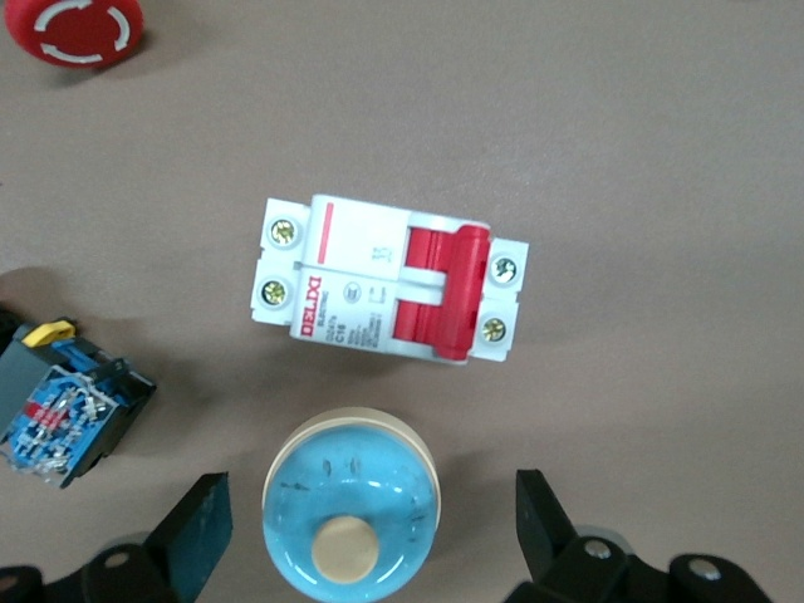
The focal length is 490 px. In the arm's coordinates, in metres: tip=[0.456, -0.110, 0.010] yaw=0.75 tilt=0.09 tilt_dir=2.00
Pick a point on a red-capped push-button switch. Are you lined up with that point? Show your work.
Red-capped push-button switch: pixel (65, 32)
Spot straight below the gripper: (372, 480)
Error right in the picture ≈ -0.095 m
Error up in the picture ≈ 0.147 m
Picture right, in the arm's axes = (cos(yaw), sin(yaw)) = (cos(0.75), sin(0.75)) = (0.732, 0.682)
Picture up, in the arm's axes = (-sin(yaw), cos(yaw)) = (-0.682, 0.732)
Move = error right × picture right + error up × picture up = -0.095 × (0.732, 0.682) + 0.147 × (-0.682, 0.732) = (-0.170, 0.043) m
Target = tip + move = (0.456, -0.110) + (-0.170, 0.043) = (0.286, -0.067) m
Distance to move = √((-0.170)² + 0.043²) = 0.175 m
Lined up (within 0.02 m)? 0.175 ≥ 0.02, so no
